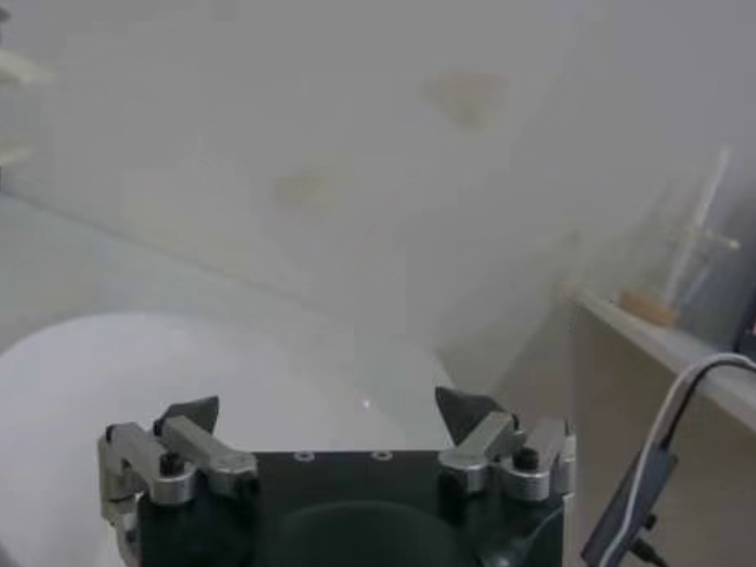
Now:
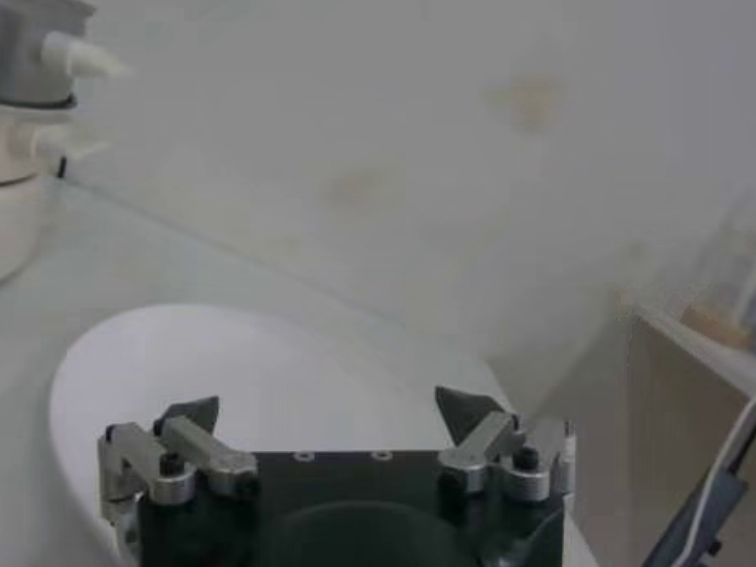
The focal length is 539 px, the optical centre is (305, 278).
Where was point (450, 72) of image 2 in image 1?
[385, 72]
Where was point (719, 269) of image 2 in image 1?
[650, 254]
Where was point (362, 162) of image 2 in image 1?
[304, 163]
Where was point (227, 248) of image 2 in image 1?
[173, 255]
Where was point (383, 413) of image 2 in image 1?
[329, 411]
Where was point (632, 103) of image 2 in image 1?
[561, 97]
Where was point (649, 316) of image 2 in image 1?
[587, 303]
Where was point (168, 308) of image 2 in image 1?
[104, 318]
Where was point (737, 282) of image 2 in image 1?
[666, 266]
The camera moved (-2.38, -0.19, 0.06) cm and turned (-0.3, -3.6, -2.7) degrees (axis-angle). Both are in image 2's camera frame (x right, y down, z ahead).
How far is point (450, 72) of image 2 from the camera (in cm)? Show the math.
Same point in image 1: (385, 72)
Lens distortion: small
Without the rotation = (385, 72) rotated by (0.3, 3.6, 2.7) degrees = (430, 71)
Shift in x = 430 - 450 = -20 px
Pixels from centre = 430 - 305 = 125 px
Depth = (focal length * move right - pixels from centre * move ahead) / shift = (539 * (-2.38) - 125 * 0.06) / (-20) = (-1282.82 - 7.5) / (-20) = -1290.32 / (-20) = 64.5 cm
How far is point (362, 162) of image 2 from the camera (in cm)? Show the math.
Same point in image 1: (304, 163)
Lens distortion: small
Without the rotation = (304, 163) rotated by (0.3, 3.6, 2.7) degrees = (343, 161)
Shift in x = 343 - 362 = -19 px
Pixels from centre = 343 - 305 = 38 px
Depth = (focal length * move right - pixels from centre * move ahead) / shift = (539 * (-2.38) - 38 * 0.06) / (-19) = (-1282.82 - 2.28) / (-19) = -1285.1 / (-19) = 67.6 cm
